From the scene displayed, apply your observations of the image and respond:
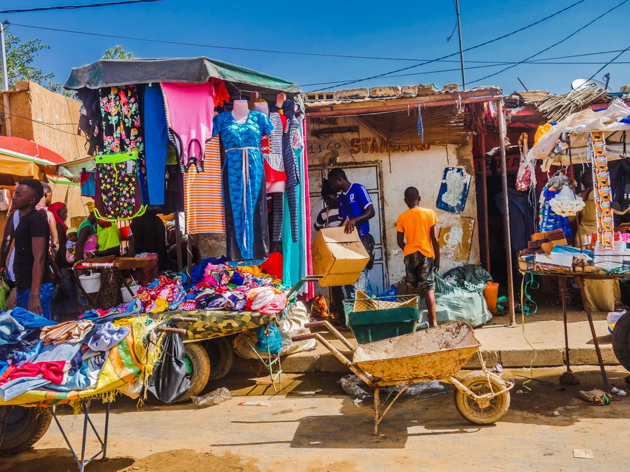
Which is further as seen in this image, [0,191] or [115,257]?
[0,191]

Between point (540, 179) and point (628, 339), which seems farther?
point (540, 179)

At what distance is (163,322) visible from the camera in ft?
15.3

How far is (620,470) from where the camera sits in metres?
3.81

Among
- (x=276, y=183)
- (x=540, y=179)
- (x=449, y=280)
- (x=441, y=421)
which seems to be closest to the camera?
(x=441, y=421)

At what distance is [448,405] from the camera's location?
5.48 metres

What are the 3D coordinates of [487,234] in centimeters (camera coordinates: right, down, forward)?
(277, -2, 889)

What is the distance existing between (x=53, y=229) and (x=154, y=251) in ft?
4.34

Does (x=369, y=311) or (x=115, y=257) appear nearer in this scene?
(x=369, y=311)

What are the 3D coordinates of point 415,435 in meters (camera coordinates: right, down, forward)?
(0.86, 1.70, 4.70)

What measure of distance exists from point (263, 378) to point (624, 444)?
4017 mm

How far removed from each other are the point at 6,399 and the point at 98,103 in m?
3.69

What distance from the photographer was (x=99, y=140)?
6441mm

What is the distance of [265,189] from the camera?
6.63m

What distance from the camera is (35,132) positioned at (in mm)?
10271

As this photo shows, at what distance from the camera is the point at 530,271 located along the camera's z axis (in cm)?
559

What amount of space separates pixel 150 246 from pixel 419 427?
178 inches

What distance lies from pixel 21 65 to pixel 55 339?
76.5 ft

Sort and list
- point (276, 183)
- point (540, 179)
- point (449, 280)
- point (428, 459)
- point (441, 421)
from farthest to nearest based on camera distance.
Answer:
point (540, 179)
point (449, 280)
point (276, 183)
point (441, 421)
point (428, 459)

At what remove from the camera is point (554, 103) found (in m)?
9.12

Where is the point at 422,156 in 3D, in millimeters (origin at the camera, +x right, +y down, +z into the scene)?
(1809, -1341, 9299)

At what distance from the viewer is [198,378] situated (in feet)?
19.6

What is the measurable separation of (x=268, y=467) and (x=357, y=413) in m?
1.42
